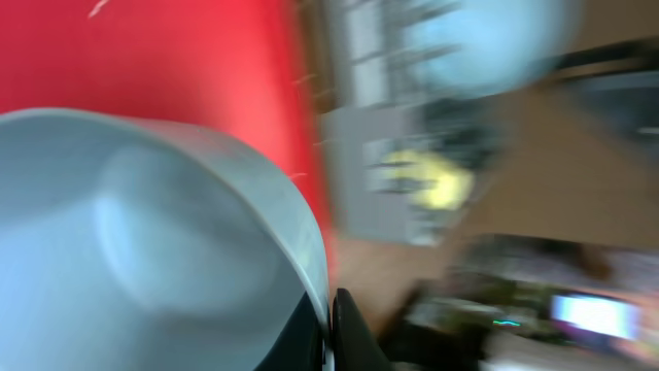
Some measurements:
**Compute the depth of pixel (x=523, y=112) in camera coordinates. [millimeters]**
around 784 mm

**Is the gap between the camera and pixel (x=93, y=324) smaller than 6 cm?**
no

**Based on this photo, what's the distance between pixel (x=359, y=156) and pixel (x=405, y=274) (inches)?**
around 11.5 in

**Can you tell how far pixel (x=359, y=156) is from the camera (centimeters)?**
around 37.9 cm

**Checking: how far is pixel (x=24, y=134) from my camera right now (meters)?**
around 0.091 m

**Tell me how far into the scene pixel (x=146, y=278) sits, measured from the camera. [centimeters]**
around 14.0 cm

